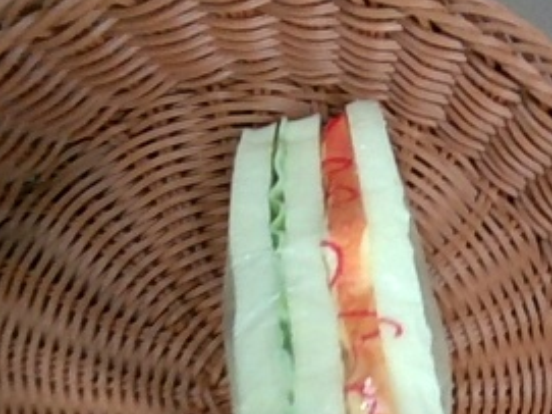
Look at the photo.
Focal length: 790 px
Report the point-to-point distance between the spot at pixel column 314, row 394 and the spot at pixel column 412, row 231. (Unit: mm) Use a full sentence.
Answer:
The straight-line distance between the spot at pixel column 314, row 394 and the spot at pixel column 412, row 231 is 60 millimeters.
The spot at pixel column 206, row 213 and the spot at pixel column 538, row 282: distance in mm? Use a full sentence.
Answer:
From the spot at pixel column 206, row 213 to the spot at pixel column 538, row 282 it is 119 millimeters.
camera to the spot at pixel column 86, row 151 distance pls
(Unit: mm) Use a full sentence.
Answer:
The camera depth at the spot at pixel column 86, row 151 is 282 millimeters.
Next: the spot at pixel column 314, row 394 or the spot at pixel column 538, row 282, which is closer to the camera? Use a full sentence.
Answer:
Between the spot at pixel column 314, row 394 and the spot at pixel column 538, row 282, the one more in the foreground is the spot at pixel column 314, row 394.
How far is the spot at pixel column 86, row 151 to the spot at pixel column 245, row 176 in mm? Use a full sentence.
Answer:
The spot at pixel column 86, row 151 and the spot at pixel column 245, row 176 sit about 65 millimeters from each other.
